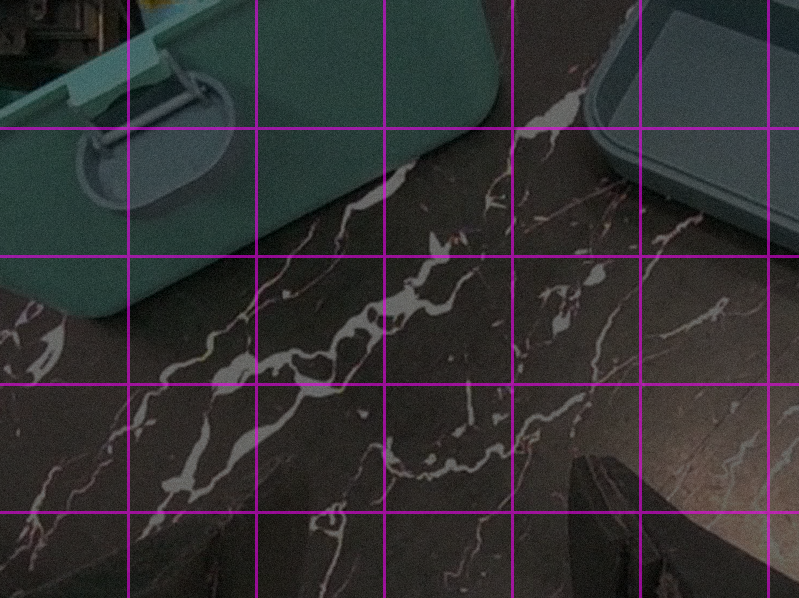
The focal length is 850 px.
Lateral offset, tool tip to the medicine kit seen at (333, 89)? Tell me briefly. Probably 0.037 metres left.
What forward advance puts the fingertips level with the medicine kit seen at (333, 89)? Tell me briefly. 0.162 metres.
